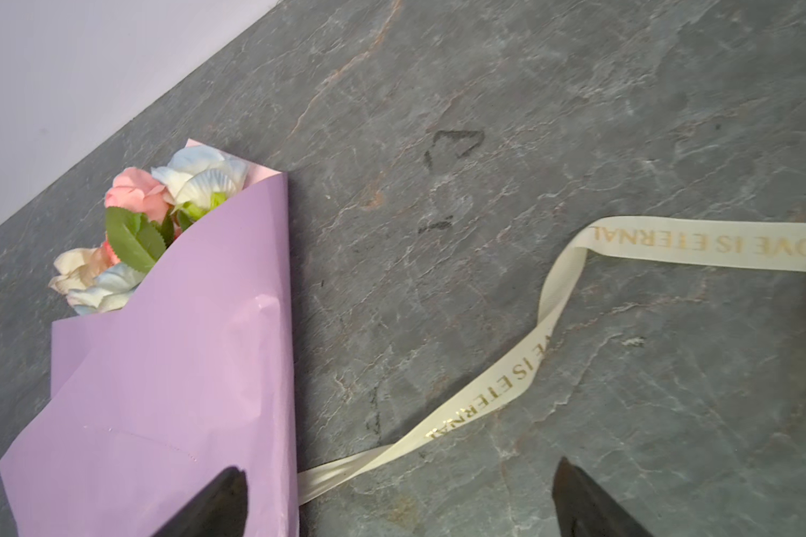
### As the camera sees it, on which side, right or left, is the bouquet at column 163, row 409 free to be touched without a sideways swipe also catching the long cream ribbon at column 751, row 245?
Left

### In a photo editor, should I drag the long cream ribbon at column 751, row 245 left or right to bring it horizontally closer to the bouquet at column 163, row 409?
Left

